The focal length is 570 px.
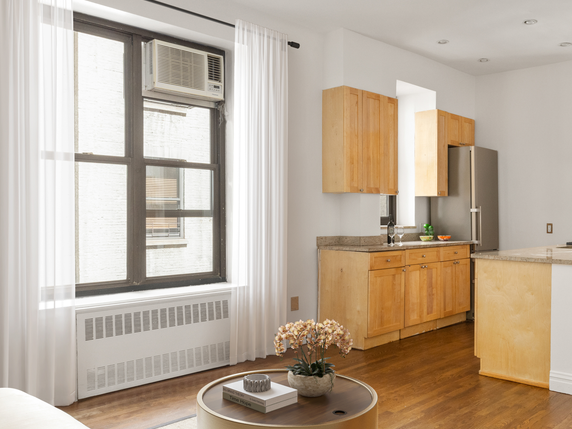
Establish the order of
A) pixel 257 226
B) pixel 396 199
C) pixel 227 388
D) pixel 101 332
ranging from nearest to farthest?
pixel 227 388 → pixel 101 332 → pixel 257 226 → pixel 396 199

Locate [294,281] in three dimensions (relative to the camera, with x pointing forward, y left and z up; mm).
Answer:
(5440, -107, -630)

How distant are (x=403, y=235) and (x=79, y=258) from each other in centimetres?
356

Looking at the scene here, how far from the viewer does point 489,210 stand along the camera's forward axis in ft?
21.7

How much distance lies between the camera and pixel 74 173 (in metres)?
4.04

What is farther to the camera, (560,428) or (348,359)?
(348,359)

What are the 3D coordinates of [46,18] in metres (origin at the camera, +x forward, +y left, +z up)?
(3.91, 1.45, 1.23)

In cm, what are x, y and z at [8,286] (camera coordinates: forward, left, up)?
(376, 160, -43)

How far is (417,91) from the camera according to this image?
6.50 meters

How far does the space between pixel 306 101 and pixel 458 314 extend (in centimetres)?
287

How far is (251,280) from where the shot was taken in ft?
16.1

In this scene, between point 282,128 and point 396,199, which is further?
point 396,199

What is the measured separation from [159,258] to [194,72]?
1528mm

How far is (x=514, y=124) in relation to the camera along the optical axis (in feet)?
22.2

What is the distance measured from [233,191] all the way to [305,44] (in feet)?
5.38

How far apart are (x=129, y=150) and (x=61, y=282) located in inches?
46.3

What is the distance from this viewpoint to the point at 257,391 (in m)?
2.60

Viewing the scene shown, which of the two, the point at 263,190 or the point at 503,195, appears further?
the point at 503,195

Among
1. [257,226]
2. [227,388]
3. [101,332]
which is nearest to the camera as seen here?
[227,388]

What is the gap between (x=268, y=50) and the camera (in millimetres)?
5038

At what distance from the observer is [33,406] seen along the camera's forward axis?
254cm

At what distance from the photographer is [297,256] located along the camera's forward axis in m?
5.47

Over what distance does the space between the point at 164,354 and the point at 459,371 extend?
88.2 inches
